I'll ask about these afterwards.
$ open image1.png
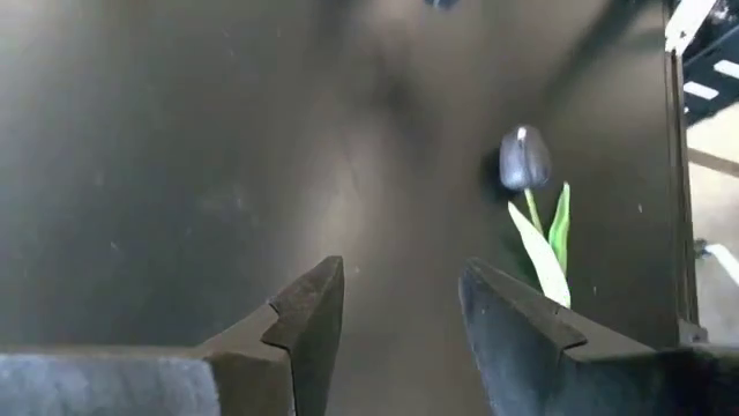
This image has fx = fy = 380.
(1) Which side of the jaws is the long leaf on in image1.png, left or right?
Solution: right
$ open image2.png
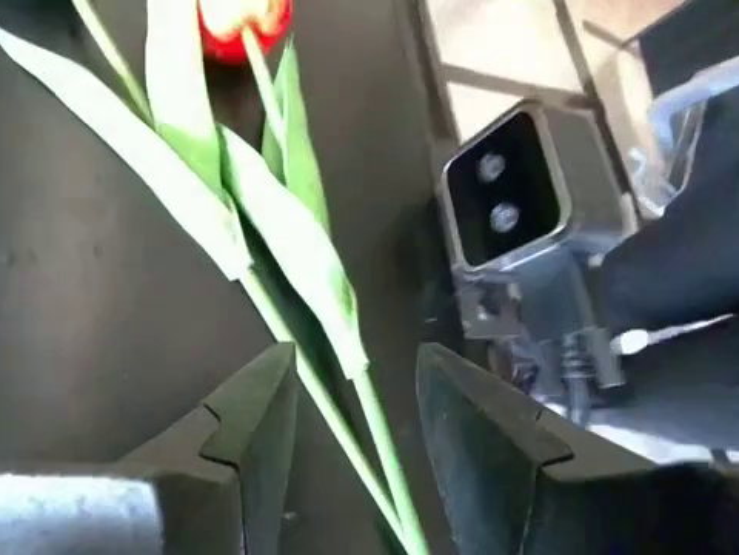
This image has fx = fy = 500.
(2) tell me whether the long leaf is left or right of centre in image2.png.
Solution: left
